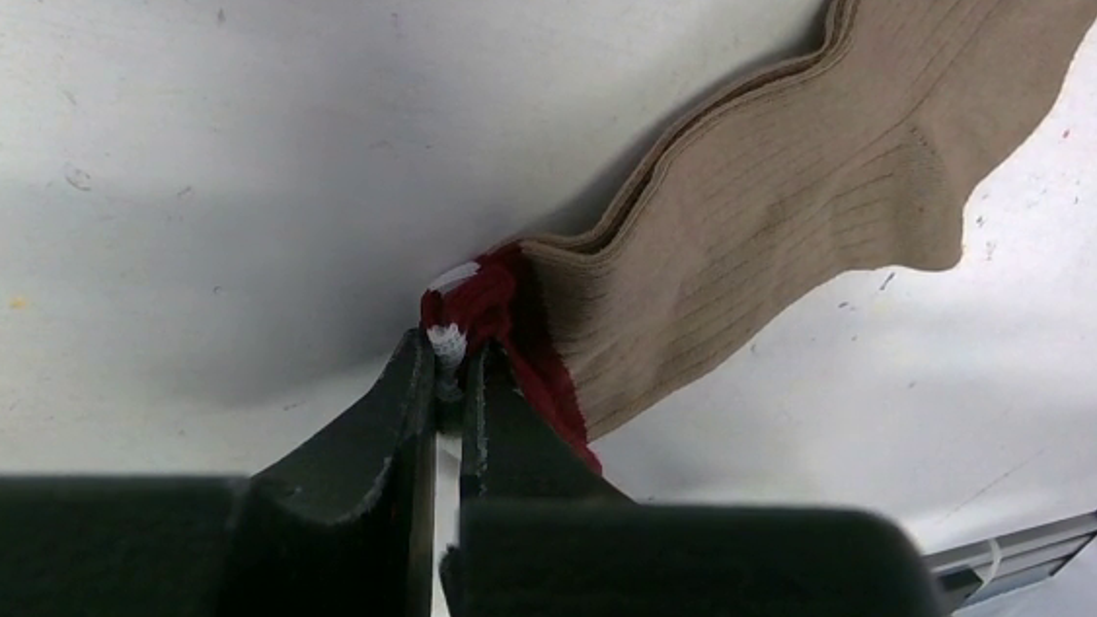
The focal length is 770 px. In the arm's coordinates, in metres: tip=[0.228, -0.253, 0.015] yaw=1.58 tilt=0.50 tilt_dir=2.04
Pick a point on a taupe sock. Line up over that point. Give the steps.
Taupe sock: pixel (836, 162)
Going straight down, the gripper lands at: (441, 321)
Gap right in the picture ≈ 0.091 m
Gap up in the picture ≈ 0.019 m
Picture right, in the arm's axes = (cos(yaw), sin(yaw)) = (cos(1.58), sin(1.58)) = (-0.009, 1.000)
Picture up, in the arm's axes = (-sin(yaw), cos(yaw)) = (-1.000, -0.009)
Move = gap right * picture right + gap up * picture up = 0.091 * (-0.009, 1.000) + 0.019 * (-1.000, -0.009) = (-0.020, 0.091) m
Target = tip + move = (0.228, -0.253) + (-0.020, 0.091) = (0.208, -0.162) m
Length of the move = sqrt((-0.020)^2 + 0.091^2) = 0.093 m
Lined up to begin with (within 0.02 m)? 0.093 >= 0.02, so no
